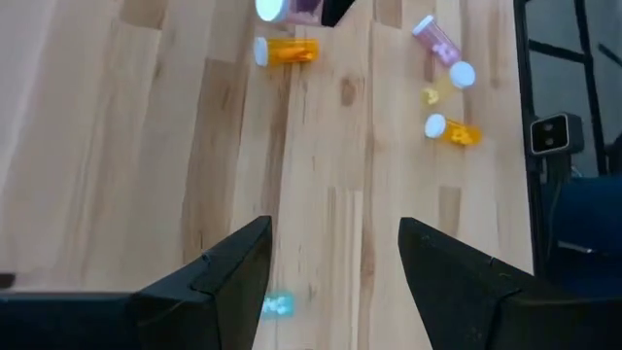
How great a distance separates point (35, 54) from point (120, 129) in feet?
0.309

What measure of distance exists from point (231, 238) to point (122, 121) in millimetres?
260

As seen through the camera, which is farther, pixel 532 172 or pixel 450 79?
pixel 532 172

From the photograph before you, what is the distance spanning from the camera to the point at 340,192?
1.100 ft

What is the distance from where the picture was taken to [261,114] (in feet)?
1.058

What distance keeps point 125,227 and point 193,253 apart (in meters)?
0.062

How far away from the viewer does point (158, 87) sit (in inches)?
11.71

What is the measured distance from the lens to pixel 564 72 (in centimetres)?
175.8

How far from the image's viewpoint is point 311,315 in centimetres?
30.9

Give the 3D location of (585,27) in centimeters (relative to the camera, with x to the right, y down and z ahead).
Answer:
(164.5, -90.4, 188.2)

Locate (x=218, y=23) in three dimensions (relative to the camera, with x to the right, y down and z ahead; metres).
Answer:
(-0.098, -0.159, 0.324)

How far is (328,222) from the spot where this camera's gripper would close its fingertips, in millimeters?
220

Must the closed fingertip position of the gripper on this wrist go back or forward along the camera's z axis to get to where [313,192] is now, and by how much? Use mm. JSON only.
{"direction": "forward", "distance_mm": 217}

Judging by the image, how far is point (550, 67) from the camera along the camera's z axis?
1.732 m

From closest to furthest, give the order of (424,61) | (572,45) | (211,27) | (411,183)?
1. (211,27)
2. (411,183)
3. (424,61)
4. (572,45)

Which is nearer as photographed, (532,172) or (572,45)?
(532,172)

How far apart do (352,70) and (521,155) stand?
0.253m

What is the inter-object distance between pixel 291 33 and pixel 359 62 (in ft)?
0.275

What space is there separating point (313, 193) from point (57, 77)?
0.254 meters

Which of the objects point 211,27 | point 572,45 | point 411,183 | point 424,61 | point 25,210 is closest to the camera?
point 25,210

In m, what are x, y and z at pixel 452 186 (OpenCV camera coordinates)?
(0.167, 0.010, 0.375)

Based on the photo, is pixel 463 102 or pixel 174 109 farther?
pixel 463 102

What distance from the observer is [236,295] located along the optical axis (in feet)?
0.223

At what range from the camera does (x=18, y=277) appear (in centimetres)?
24.8

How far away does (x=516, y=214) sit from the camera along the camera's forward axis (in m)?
0.395

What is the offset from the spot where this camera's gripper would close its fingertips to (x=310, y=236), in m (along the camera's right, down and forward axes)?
(-0.013, 0.041, 0.210)

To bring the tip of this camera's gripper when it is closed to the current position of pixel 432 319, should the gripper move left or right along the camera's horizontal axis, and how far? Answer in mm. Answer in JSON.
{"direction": "right", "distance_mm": 22}
